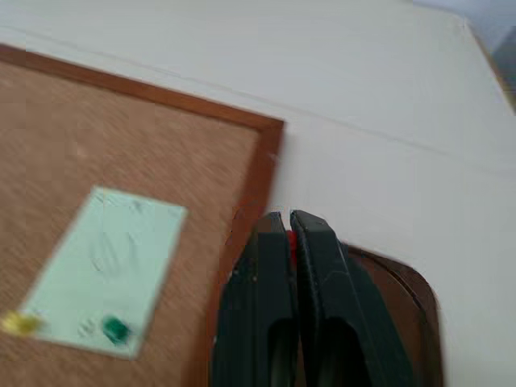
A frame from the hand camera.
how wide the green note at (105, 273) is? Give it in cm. Somewhere near 5.2 cm.
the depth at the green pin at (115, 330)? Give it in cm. Maybe 12.9 cm.
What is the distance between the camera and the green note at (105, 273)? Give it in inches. It's 5.7 in away.
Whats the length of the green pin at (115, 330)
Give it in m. Estimated 0.013 m.
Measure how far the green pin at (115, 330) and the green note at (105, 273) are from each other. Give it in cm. roughly 2.7 cm
